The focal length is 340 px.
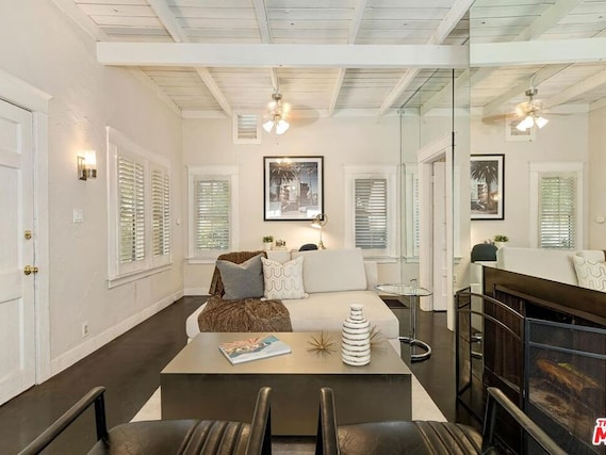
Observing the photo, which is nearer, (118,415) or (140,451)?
(140,451)

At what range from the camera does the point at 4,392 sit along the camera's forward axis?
2.36m

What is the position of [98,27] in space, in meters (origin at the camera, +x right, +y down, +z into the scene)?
(-1.98, -1.94, 3.31)

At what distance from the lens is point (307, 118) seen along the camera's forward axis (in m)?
5.84

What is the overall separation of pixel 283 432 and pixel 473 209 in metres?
2.06

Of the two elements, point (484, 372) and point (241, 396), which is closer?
point (241, 396)

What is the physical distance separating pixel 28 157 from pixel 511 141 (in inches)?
137

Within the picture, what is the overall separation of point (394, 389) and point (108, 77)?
3.99 meters

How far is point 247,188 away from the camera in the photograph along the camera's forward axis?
19.2 feet

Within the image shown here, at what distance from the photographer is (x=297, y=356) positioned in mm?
2125

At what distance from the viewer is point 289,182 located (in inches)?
230

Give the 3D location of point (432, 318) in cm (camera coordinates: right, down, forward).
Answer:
(172, 120, 452)

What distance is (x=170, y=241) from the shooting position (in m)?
5.35

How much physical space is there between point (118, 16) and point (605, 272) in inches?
161

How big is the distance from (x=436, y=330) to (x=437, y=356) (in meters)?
0.83

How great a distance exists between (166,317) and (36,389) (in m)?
2.00

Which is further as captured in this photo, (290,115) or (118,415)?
(290,115)

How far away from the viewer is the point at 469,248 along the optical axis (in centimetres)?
281

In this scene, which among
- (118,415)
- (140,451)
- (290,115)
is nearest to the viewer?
(140,451)

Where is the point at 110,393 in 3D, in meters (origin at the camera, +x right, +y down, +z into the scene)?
(-1.42, 1.22, 2.51)

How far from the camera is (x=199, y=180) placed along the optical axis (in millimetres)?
5890

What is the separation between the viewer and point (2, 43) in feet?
7.75

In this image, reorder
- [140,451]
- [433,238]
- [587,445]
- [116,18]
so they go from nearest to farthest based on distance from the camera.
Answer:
[140,451], [587,445], [116,18], [433,238]
